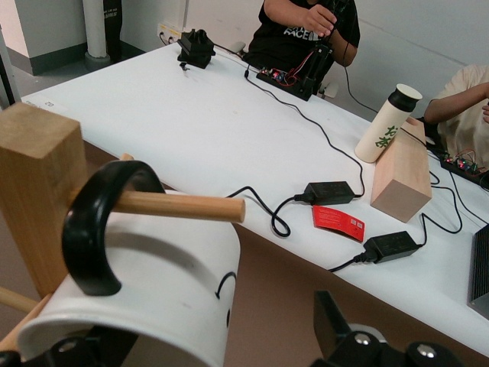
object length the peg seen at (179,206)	5 cm
